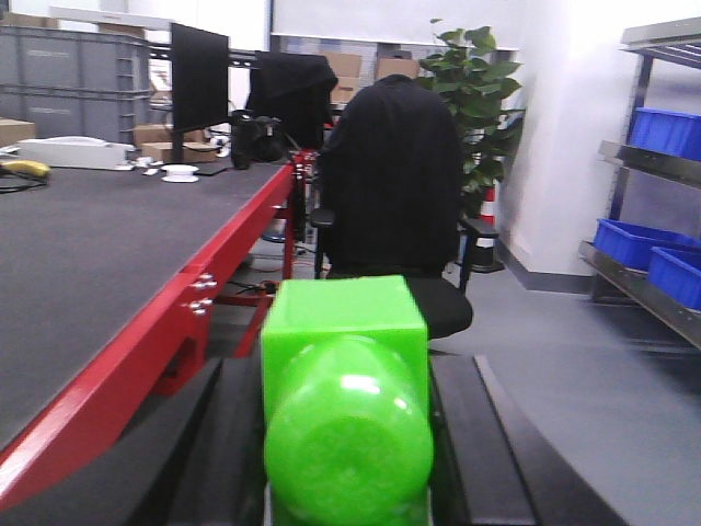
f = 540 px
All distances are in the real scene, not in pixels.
distance from the spot at pixel (177,124) to the spot at pixel (47,340) is roughly 1.1 m
The camera sees the spot at pixel (101,83) at a depth of 2.1 m.
The spot at pixel (144,190) and the spot at pixel (104,135) are 0.8 m apart.
The spot at pixel (101,83) and the spot at pixel (383,159) sit about 1.1 m from each other.
